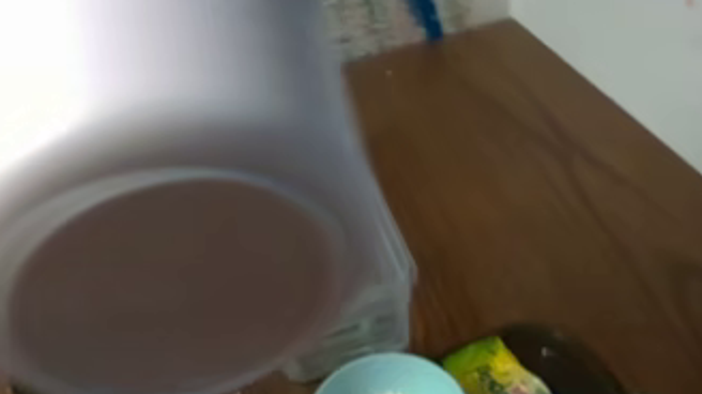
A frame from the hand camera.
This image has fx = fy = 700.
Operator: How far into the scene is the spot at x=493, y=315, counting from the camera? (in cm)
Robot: The camera is separated from the spot at x=493, y=315 by 61.7 cm.
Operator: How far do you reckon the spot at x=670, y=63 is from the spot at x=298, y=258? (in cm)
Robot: Measured point to point, the spot at x=670, y=63 and the spot at x=298, y=258 are 72.5 cm apart.
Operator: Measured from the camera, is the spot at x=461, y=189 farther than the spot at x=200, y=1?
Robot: Yes.
